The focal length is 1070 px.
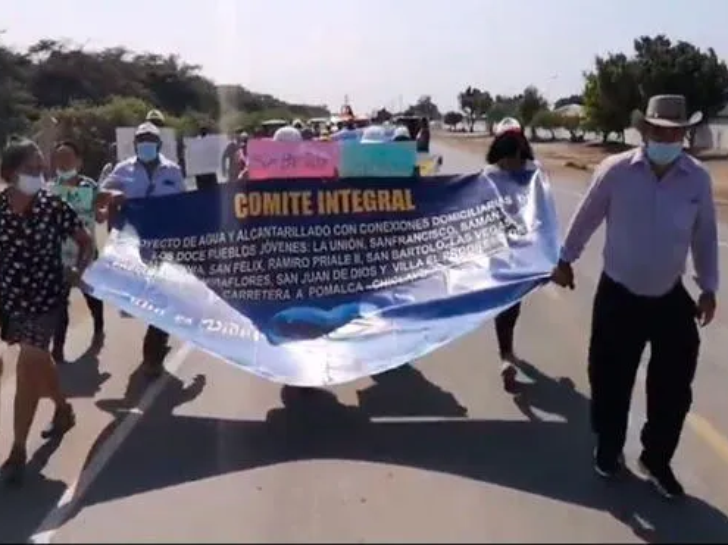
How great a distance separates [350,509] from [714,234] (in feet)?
7.35

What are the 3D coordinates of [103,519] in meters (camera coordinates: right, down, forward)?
(-1.16, 1.10, 4.71)

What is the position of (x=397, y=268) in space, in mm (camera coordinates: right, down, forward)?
(229, -30, 7252)

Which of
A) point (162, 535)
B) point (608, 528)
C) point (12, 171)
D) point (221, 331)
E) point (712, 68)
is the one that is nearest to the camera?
point (162, 535)

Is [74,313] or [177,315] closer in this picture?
[177,315]

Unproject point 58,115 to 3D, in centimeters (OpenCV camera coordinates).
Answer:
(-862, -443, 2982)

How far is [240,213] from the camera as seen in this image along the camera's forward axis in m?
7.46

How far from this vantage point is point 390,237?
742 centimetres

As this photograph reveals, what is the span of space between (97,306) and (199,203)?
2.32 meters

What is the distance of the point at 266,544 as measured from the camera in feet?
12.3

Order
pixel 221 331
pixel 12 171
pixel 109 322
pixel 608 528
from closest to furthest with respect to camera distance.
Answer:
pixel 608 528
pixel 12 171
pixel 221 331
pixel 109 322

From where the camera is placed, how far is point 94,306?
9.32m

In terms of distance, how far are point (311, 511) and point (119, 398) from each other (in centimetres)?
283

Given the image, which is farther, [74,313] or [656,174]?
[74,313]

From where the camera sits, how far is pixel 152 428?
652 cm

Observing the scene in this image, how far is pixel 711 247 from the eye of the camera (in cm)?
534

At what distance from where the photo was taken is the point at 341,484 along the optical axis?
210 inches

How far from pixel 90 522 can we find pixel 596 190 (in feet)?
9.62

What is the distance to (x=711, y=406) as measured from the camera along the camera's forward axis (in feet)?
23.8

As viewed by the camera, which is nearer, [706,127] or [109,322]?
[109,322]

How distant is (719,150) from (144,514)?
2157 inches

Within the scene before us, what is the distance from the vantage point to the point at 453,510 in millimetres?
4834

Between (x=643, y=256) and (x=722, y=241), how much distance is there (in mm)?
13332
